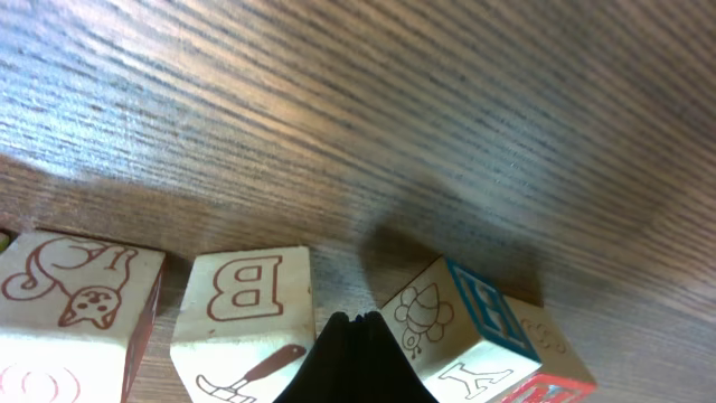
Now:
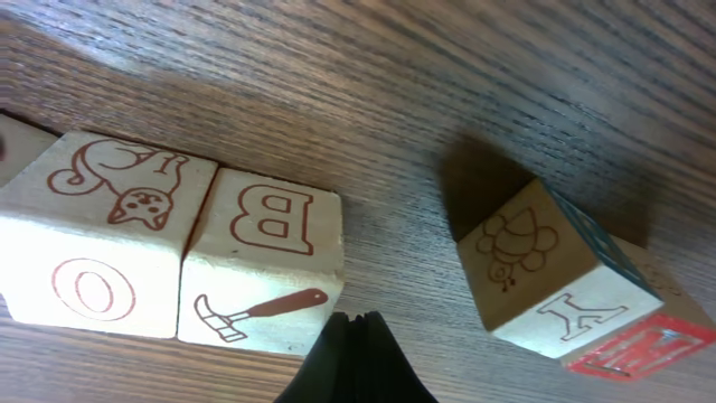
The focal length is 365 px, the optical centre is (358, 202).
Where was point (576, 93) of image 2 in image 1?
[464, 192]
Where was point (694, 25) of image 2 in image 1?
[543, 147]
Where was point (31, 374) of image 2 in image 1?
out of view
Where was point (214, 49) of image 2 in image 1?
[154, 163]
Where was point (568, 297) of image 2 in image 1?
[462, 365]
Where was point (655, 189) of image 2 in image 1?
[541, 261]
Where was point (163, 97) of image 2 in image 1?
[107, 199]
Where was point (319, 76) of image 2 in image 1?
[247, 183]
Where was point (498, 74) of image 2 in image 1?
[398, 180]
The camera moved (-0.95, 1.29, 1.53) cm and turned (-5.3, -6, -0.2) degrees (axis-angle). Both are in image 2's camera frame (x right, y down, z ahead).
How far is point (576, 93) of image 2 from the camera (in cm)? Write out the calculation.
Same point in image 1: (464, 192)
Lens distortion: small
Without the rotation = (464, 192) rotated by (5.3, 6, 0.2) degrees = (508, 157)
Parallax in x = 508 - 576 = -68 px
Pixels from centre = 508 - 358 = 150 px
Depth = (focal length * move right - pixels from centre * move ahead) / parallax = (365 * (-0.95) - 150 * 1.53) / (-68) = (-346.75 - 229.5) / (-68) = -576.25 / (-68) = 8.5 cm
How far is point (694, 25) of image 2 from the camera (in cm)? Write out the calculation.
Same point in image 1: (543, 147)
Lens distortion: small
Without the rotation = (543, 147) rotated by (5.3, 6, 0.2) degrees = (598, 108)
Parallax in x = 598 - 694 = -96 px
Pixels from centre = 598 - 358 = 240 px
Depth = (focal length * move right - pixels from centre * move ahead) / parallax = (365 * (-0.95) - 240 * 1.53) / (-96) = (-346.75 - 367.2) / (-96) = -713.95 / (-96) = 7.4 cm
